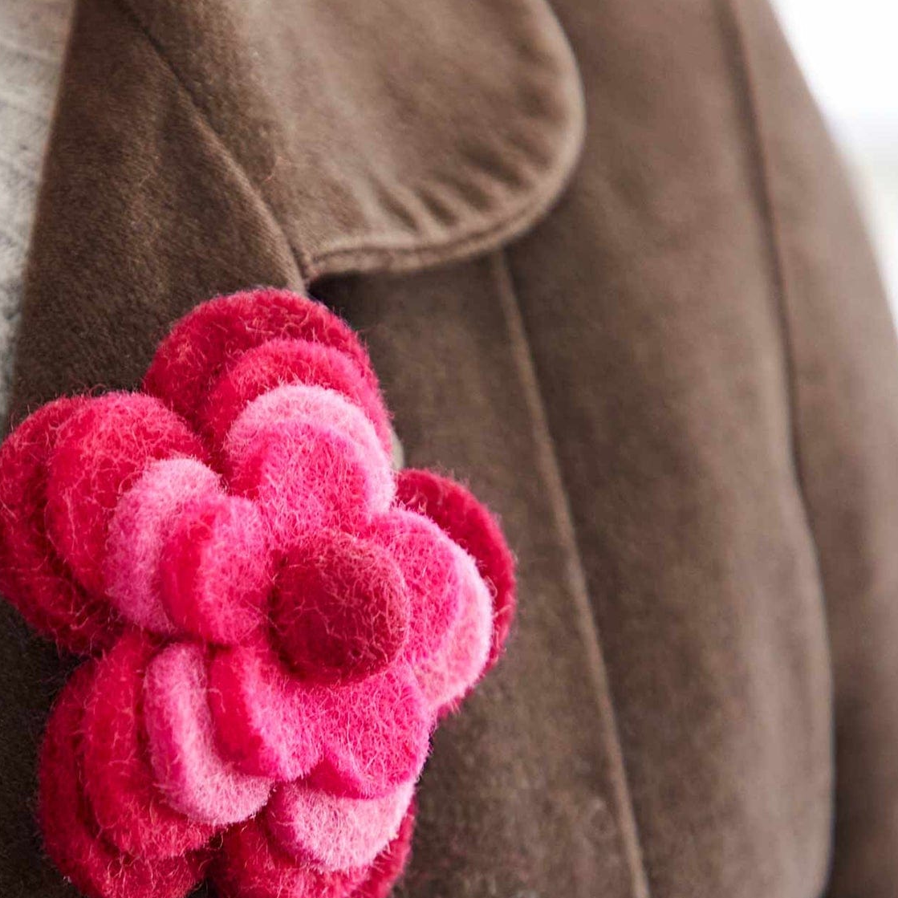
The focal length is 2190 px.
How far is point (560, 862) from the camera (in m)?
0.30
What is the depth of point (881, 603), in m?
0.34
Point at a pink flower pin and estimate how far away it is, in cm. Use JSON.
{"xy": [243, 619], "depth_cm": 24.9}
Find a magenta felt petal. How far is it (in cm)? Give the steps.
Pixel: (237, 336)
Edges: (148, 367), (339, 316)
Span in pixels = sqrt((339 - 148)^2 + (367 - 316)^2) = 198 px
Actual span: about 2.4 cm
Depth = focal length * actual span / span in pixels = 2190 * 2.4 / 198 = 26.5 cm
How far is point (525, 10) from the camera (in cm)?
32.3
